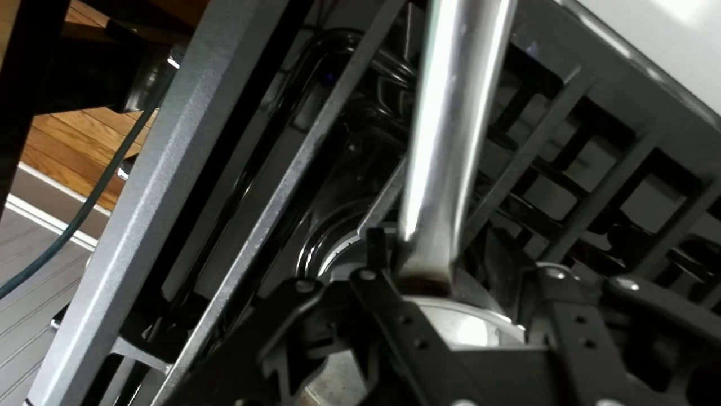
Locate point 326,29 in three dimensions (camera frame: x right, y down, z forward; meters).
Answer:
(-0.022, -0.102, 0.240)

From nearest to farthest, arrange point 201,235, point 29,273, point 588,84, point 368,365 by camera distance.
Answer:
1. point 368,365
2. point 588,84
3. point 201,235
4. point 29,273

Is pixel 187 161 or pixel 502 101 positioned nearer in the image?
pixel 187 161

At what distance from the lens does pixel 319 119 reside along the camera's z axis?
21.9 centimetres

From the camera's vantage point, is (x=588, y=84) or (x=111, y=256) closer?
(x=588, y=84)

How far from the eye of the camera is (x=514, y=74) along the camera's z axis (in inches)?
10.20

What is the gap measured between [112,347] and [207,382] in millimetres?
234

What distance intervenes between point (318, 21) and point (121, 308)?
212 millimetres

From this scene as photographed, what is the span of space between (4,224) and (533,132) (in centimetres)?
133.7

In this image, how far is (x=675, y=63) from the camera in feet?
0.784

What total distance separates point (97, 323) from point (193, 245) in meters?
0.072

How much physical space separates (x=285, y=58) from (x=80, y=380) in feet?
0.816

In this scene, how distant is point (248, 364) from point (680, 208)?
0.257 m

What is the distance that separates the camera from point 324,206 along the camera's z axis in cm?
30.2

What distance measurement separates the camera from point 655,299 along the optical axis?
113mm

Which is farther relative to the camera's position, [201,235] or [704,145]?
[201,235]

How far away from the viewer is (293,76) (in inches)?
9.69

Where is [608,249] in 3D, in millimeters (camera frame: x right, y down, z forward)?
(173, 31, 294)

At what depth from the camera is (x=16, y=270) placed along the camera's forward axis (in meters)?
0.936

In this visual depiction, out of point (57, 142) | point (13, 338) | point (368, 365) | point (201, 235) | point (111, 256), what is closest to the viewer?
point (368, 365)

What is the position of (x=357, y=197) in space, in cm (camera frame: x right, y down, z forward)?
(-0.4, -0.6, 30.1)

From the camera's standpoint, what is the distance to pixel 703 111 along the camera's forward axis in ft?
0.728

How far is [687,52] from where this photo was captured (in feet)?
0.781
